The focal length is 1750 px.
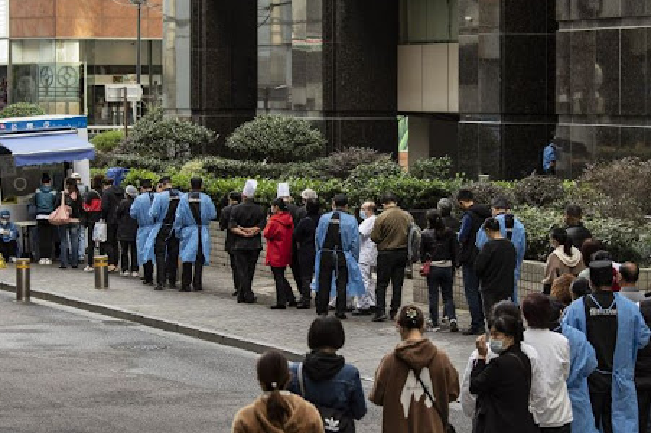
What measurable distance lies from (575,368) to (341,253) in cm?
1238

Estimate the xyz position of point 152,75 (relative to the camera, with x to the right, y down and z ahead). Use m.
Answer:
(-7.09, -5.76, 71.87)

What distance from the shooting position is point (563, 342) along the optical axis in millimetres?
11329

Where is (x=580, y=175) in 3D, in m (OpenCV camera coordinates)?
(4.05, -0.65, 27.64)

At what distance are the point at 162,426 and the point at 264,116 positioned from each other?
22.4m

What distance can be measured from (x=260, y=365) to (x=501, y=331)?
264 cm

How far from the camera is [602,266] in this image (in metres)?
12.4

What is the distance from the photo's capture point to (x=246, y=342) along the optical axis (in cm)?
2221

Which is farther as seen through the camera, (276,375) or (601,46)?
(601,46)

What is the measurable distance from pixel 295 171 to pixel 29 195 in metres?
5.32

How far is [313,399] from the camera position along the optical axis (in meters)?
9.94

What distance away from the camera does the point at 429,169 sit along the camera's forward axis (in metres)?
32.4

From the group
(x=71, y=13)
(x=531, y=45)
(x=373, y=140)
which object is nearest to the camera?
(x=531, y=45)

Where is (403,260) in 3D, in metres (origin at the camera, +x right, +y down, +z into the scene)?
(1.06, 0.60, 23.83)

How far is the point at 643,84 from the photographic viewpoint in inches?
1046

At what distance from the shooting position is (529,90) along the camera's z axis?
31875 mm

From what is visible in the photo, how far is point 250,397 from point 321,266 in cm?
650

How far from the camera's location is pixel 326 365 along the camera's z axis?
9893 mm

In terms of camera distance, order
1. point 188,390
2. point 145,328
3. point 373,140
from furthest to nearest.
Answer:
point 373,140
point 145,328
point 188,390

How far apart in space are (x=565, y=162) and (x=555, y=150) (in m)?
1.22

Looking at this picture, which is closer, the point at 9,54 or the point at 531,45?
the point at 531,45

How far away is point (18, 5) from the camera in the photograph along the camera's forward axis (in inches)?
2776

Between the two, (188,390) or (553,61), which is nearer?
(188,390)
